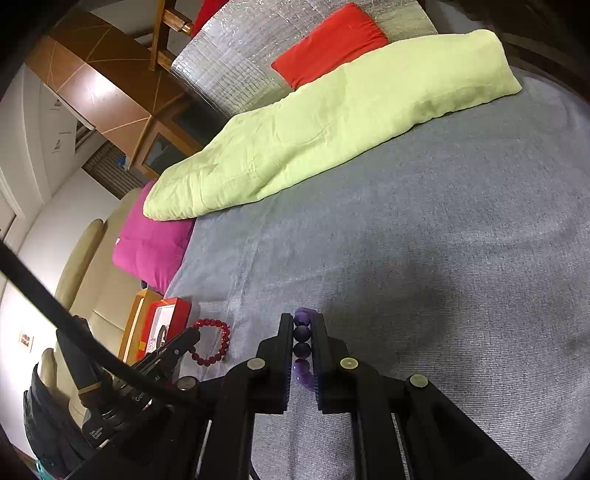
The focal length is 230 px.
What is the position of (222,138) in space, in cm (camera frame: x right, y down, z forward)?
(-23.1, -36.7, 58.7)

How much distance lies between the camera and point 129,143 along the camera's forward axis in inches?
31.10

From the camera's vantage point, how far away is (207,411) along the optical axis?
61 mm

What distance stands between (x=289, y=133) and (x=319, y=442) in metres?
0.404

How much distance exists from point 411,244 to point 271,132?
0.310m

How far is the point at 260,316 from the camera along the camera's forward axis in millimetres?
252

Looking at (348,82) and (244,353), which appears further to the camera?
(348,82)

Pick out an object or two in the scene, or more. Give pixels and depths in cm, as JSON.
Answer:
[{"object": "red tray", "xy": [176, 313], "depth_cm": 36.3}]

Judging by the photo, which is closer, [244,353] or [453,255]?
[453,255]

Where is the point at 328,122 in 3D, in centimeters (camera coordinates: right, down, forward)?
(4.6, -21.5, 30.7)

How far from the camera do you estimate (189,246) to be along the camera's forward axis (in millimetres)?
576

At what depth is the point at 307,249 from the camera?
0.259 m

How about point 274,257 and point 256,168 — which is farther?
point 256,168

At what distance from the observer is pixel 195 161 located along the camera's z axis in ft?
1.729

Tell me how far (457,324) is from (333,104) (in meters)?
0.348

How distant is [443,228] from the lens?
0.158 m

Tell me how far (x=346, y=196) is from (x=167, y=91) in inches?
41.87

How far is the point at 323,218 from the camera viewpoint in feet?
0.881
